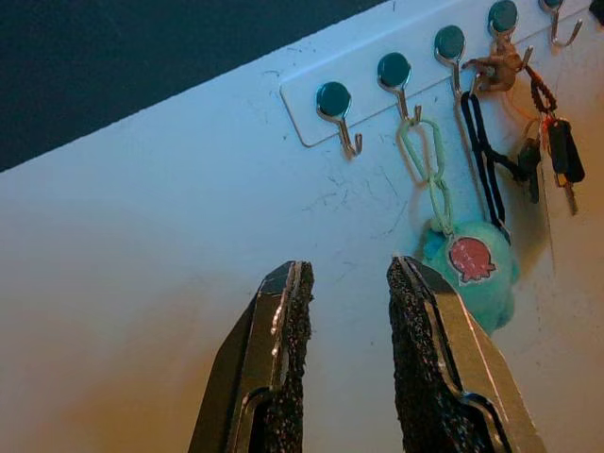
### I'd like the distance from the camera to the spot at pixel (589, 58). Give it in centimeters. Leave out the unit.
25.9

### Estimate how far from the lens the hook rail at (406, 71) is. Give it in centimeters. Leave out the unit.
21.9

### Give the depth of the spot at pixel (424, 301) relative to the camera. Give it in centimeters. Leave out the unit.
8.1

